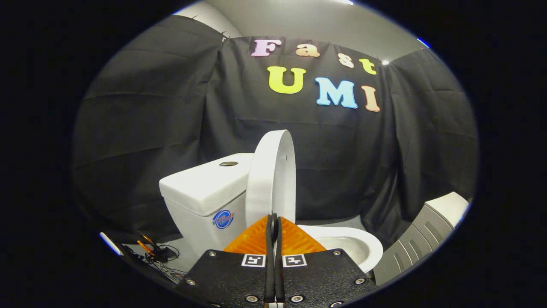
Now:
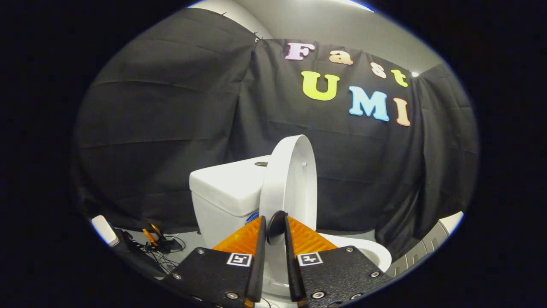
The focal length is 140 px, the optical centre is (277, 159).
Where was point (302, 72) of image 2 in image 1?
[268, 68]
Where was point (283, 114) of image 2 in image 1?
[251, 111]
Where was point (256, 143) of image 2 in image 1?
[227, 143]
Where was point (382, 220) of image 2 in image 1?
[365, 204]
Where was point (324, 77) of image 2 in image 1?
[291, 71]
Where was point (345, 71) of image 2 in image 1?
[311, 63]
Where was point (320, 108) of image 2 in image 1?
[287, 102]
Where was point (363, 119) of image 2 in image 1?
[332, 108]
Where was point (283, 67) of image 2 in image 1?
[249, 64]
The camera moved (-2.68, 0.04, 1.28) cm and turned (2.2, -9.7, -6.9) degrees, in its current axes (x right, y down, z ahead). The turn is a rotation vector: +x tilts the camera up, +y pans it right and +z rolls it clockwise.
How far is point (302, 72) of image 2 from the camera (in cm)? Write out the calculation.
Same point in image 1: (268, 68)
Lens distortion: too large to triangulate
Estimated depth: about 96.9 cm
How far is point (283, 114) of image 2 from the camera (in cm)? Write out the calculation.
Same point in image 1: (251, 111)
Lens distortion: too large to triangulate
Estimated depth: about 100.3 cm
